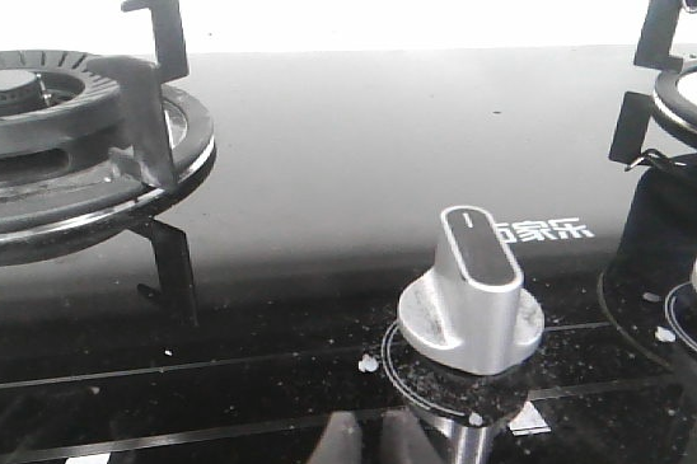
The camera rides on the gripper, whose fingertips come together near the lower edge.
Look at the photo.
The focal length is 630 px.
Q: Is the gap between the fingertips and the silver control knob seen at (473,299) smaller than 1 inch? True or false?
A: false
